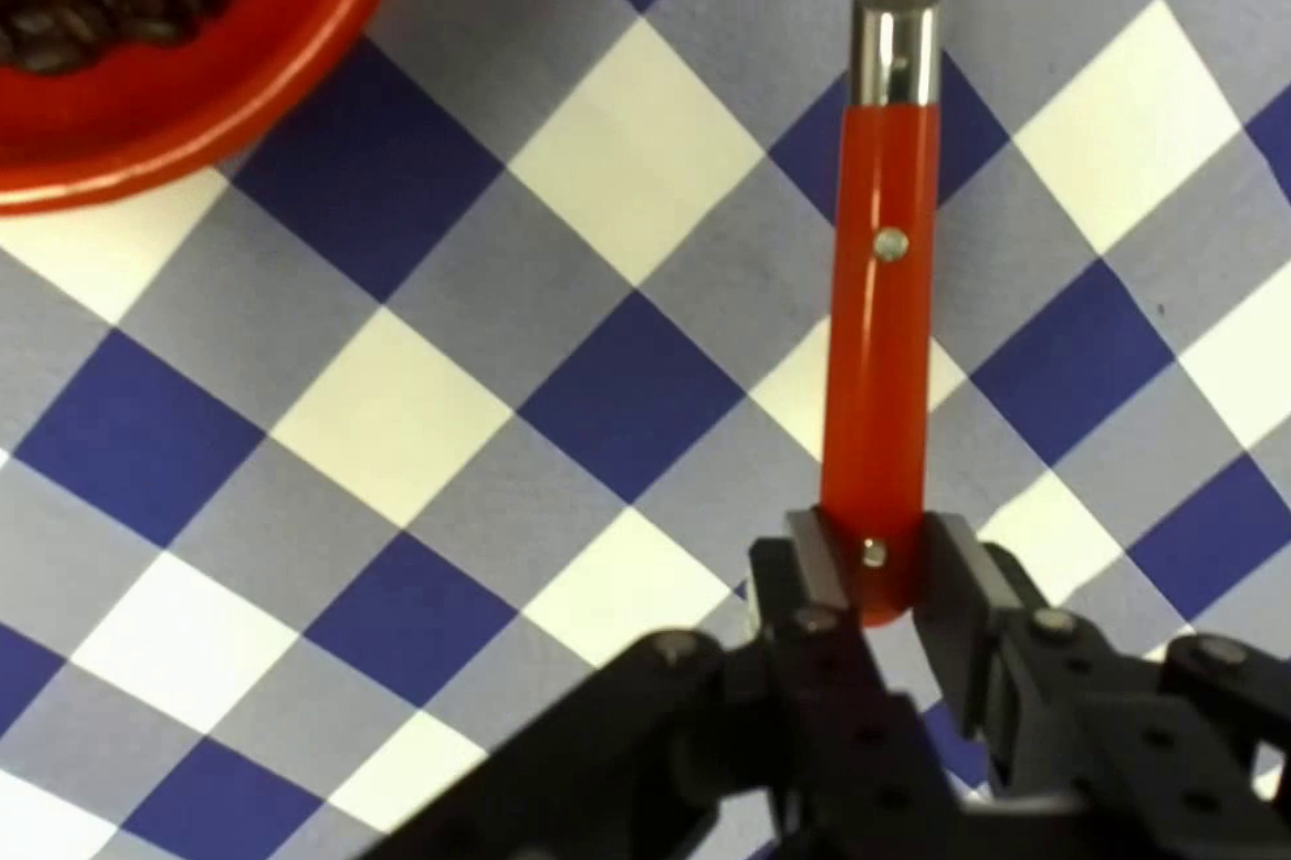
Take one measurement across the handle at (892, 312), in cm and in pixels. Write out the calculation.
Real size ≈ 1.6 cm
Endpoints: (831, 310), (931, 314)
Size in the image = √((931 - 831)² + (314 - 310)²) = 100 px
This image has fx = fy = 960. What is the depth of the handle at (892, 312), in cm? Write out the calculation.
Distance from the camera = focal length × real size / size in the image = 960 × 1.6 / 100 = 15.4 cm
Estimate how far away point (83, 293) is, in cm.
21.0
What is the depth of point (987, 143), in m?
0.223
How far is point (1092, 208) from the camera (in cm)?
23.3
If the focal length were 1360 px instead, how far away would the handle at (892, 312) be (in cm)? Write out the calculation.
Distance from the camera = focal length × real size / size in the image = 1360 × 1.6 / 100 = 21.8 cm
